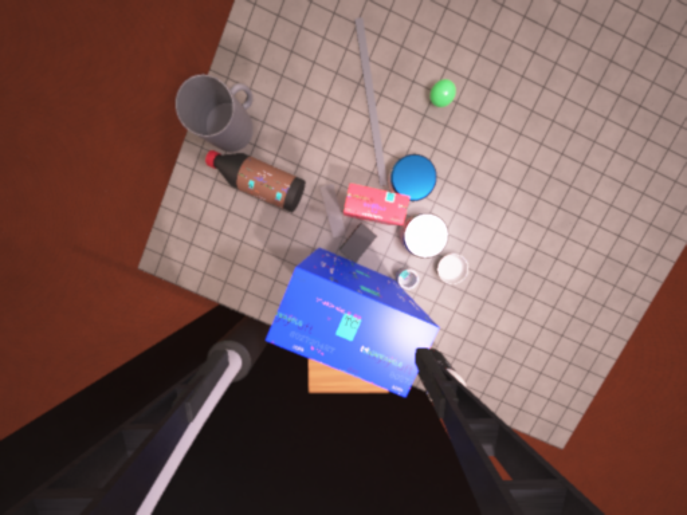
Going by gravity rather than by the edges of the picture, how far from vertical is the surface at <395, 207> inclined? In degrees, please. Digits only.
90
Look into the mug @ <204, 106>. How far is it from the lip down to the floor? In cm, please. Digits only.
8.6
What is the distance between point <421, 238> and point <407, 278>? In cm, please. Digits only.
8.9
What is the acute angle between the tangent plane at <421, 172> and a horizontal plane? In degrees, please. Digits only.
0
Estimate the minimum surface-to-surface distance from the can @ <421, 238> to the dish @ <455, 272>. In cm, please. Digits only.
1.6
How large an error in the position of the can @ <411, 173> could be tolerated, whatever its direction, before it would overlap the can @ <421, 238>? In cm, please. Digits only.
2.3
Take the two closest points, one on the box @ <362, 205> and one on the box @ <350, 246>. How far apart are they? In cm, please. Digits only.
0.8
